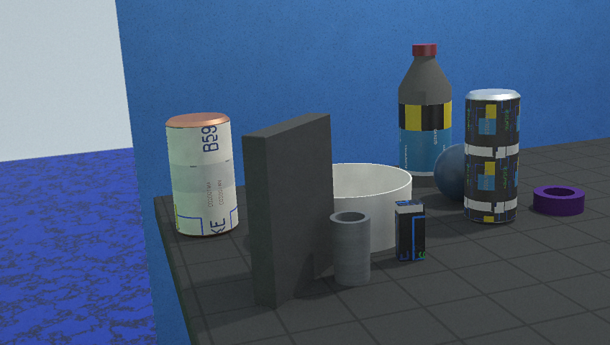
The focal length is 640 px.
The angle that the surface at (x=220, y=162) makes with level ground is 90 deg.
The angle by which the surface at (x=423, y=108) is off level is 90 deg.
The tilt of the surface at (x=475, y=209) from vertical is 0 deg.
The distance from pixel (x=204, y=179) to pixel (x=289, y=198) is 7 inches.
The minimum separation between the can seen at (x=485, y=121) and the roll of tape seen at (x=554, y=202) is 1 inch.
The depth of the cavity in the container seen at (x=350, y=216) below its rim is 2 inches.
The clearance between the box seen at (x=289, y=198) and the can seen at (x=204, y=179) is 5 inches.
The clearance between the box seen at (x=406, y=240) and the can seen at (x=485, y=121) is 4 inches.
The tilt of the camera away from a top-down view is 75 deg.
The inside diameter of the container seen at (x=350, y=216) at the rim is 1 inch.
